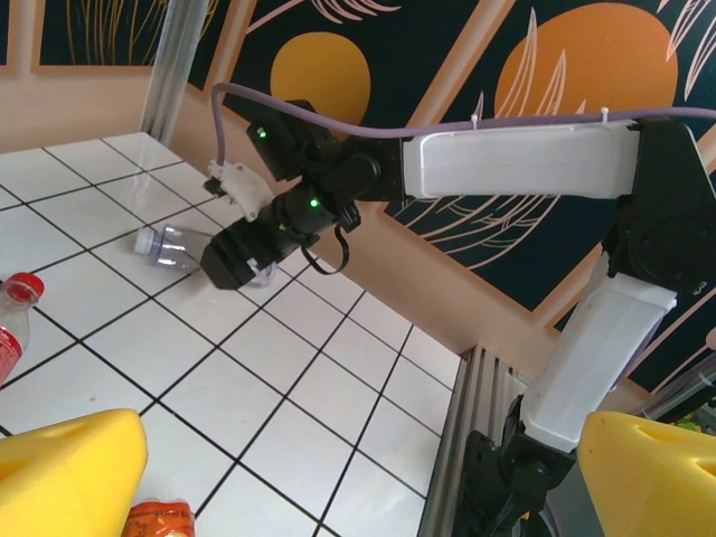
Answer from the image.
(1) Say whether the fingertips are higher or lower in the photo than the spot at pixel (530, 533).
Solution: higher
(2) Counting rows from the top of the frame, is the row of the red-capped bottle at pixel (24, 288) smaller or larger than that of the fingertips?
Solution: smaller
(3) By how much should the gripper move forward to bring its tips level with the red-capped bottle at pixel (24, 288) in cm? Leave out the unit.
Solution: 29.2
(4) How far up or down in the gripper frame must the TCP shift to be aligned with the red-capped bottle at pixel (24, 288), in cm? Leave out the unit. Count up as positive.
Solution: -12.6
